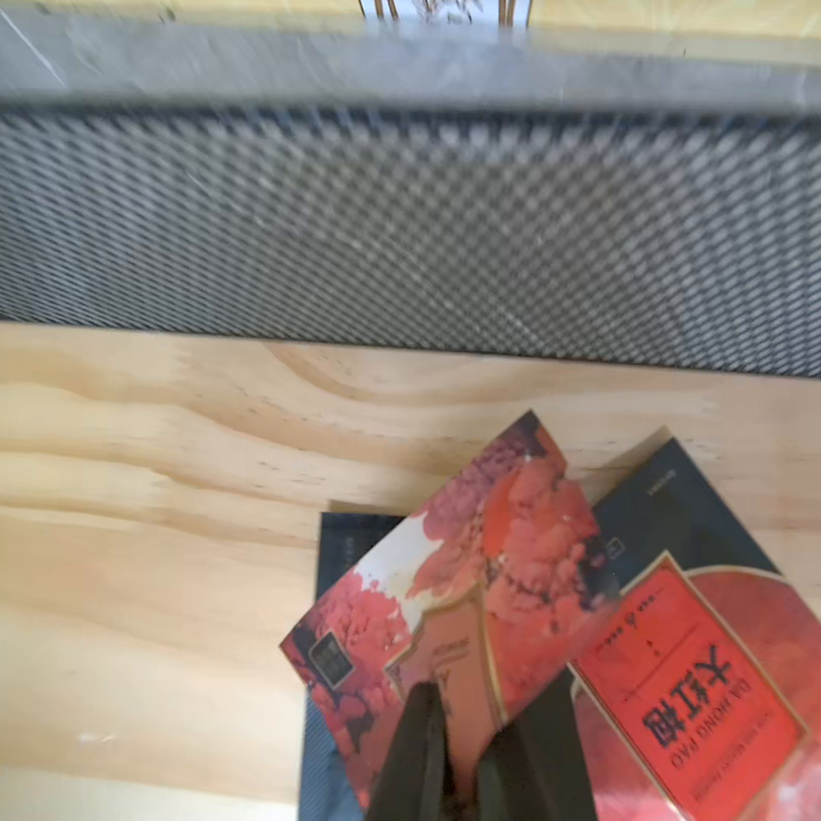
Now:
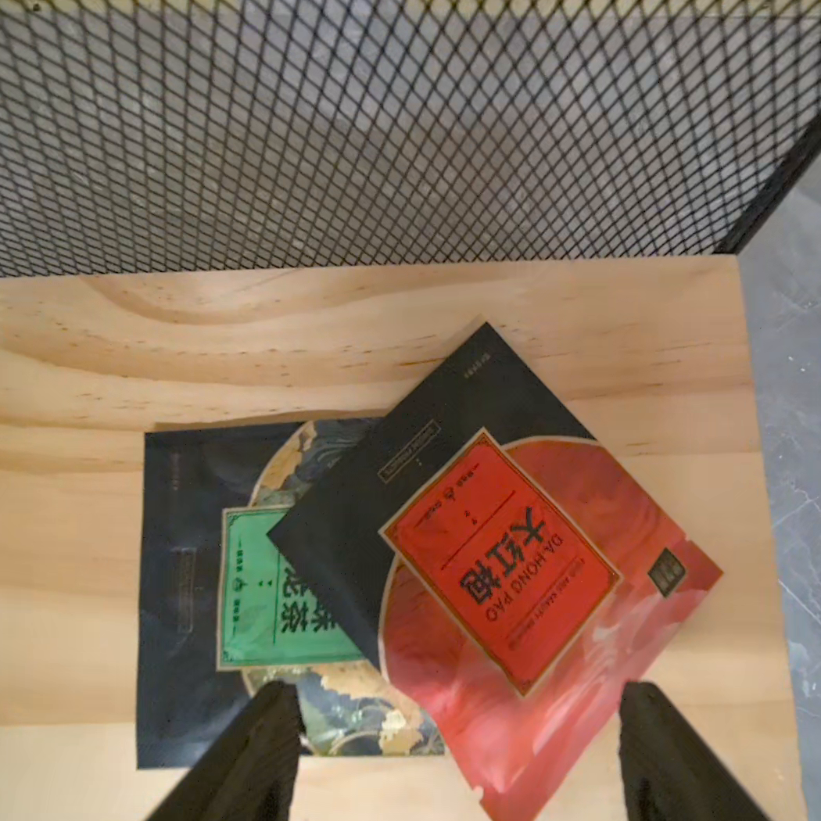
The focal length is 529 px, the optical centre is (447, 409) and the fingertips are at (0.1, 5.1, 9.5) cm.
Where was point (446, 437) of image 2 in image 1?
[628, 557]
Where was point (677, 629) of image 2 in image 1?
out of view
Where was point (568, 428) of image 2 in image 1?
[755, 560]
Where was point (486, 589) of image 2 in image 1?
[670, 732]
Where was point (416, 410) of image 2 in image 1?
[598, 524]
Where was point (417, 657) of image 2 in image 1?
[595, 793]
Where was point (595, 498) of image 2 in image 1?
[781, 640]
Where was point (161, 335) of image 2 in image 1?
[338, 411]
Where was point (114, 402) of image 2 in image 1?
[290, 474]
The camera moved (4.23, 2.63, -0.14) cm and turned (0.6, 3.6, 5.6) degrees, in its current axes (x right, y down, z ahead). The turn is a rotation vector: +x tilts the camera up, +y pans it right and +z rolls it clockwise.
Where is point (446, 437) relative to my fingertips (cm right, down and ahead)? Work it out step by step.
In image 1: (628, 557)
Lens distortion: small
Without the rotation = (628, 557) rotated by (-0.6, -3.6, -5.6) degrees = (606, 543)
Disparity in x = 606 - 446 = 160 px
Pixels from centre = 606 - 447 = 159 px
Depth = (focal length * move right - pixels from centre * move ahead) / disparity = (529 * 4.23 - 159 * (-0.14)) / 160 = (2237.67 - (-22.26)) / 160 = 2259.93 / 160 = 14.1 cm
Right of the camera = (x - centre x) * depth / focal length = (446 - 447) * 14.1 / 529 = 0.0 cm
Down from the camera = (y - centre y) * depth / focal length = (437 - 409) * 14.1 / 529 = 0.7 cm
From the fingertips = (right, down, depth) - fingertips = (0.0, 0.7, 14.1) - (0.1, 5.1, 9.5) = (-0.1, -4.4, 4.6) cm
Would the fingertips close on that exact spot? no
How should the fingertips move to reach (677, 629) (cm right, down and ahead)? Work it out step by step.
In image 1: out of view, so can't triangulate
Estimated depth ≈ 13.5 cm
Right of the camera ≈ 5.9 cm
Down from the camera ≈ 5.3 cm
From the fingertips = (right, down, depth) - fingertips = (5.9, 5.3, 13.5) - (0.1, 5.1, 9.5) = (5.8, 0.2, 4.0) cm
Would the fingertips close on that exact spot? no
